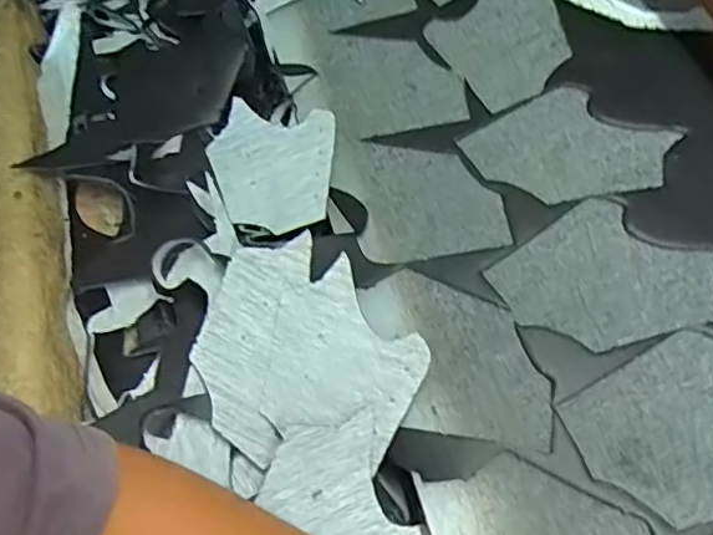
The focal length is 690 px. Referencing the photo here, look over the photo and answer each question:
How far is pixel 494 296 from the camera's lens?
42.7 cm

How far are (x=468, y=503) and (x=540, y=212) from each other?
0.637ft

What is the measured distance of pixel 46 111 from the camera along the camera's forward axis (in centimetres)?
55.1

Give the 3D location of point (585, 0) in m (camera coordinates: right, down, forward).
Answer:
(0.180, -0.209, 0.540)

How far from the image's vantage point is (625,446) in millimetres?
369

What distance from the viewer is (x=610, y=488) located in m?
0.359

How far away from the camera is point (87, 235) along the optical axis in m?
0.505

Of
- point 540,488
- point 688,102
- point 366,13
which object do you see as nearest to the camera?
point 540,488

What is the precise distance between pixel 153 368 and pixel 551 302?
24.7 centimetres

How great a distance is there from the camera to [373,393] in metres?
0.398

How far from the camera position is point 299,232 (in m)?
0.456

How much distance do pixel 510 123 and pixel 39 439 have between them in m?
0.361

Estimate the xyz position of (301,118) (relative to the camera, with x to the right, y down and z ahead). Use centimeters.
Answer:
(-4.1, -11.1, 51.7)

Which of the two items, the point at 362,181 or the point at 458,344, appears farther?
the point at 362,181

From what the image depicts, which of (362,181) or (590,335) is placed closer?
(590,335)

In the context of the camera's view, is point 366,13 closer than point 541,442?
No

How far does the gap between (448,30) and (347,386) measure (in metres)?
0.307

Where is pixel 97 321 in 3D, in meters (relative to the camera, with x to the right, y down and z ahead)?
(-0.167, 0.035, 0.449)

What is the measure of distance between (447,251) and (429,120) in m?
0.118

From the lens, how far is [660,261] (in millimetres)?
423

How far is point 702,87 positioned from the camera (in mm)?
476

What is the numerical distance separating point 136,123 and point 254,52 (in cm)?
11.1

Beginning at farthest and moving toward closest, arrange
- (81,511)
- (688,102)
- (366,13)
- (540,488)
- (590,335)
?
(366,13)
(688,102)
(590,335)
(540,488)
(81,511)
